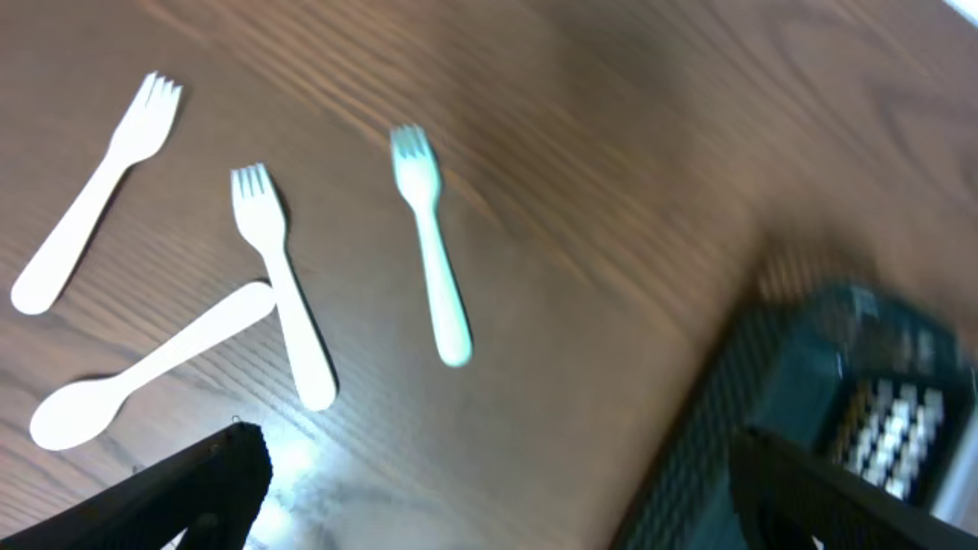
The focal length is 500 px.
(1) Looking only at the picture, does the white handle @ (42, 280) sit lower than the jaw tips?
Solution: No
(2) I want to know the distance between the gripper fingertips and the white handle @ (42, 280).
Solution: 0.338 meters
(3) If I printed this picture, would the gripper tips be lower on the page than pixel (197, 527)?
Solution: No
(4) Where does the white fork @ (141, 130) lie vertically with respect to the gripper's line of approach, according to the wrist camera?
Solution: 0.019 meters up
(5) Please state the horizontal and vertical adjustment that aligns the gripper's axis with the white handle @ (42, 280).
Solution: 0.271 meters to the left, 0.060 meters down
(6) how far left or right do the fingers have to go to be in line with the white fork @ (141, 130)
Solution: 0.219 meters to the left
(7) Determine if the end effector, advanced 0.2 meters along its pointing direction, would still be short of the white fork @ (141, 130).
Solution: Yes
